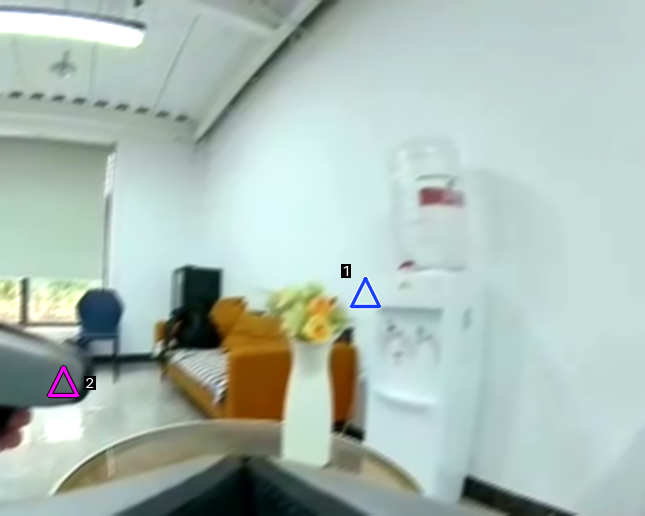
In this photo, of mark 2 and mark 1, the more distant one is mark 1.
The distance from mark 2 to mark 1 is 5 feet.
